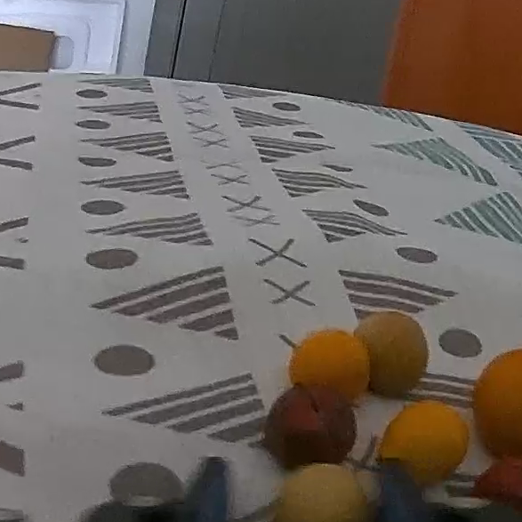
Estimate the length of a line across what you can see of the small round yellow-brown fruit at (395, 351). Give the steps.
Real size ≈ 2.0 cm
Opposite edges: (369, 359), (426, 343)
Size in the image = √((426 − 369)² + (359 − 343)²) = 59 px
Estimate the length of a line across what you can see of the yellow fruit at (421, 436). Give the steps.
Real size ≈ 2.3 cm
Opposite edges: (394, 418), (458, 462)
Size in the image = √((458 − 394)² + (462 − 418)²) = 78 px
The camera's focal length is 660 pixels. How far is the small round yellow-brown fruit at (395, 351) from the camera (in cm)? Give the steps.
Distance = focal length × real size ÷ size in the image = 660 × 2.0 ÷ 59 = 22.4 cm
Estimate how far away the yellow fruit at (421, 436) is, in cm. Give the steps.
Distance = focal length × real size ÷ size in the image = 660 × 2.3 ÷ 78 = 19.5 cm
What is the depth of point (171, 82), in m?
0.412
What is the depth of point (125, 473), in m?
0.166
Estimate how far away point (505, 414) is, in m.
0.196
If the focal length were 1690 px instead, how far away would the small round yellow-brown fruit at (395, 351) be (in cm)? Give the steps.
Distance = focal length × real size ÷ size in the image = 1690 × 2.0 ÷ 59 = 57.3 cm
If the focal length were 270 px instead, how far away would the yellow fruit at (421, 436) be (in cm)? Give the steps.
Distance = focal length × real size ÷ size in the image = 270 × 2.3 ÷ 78 = 8.0 cm
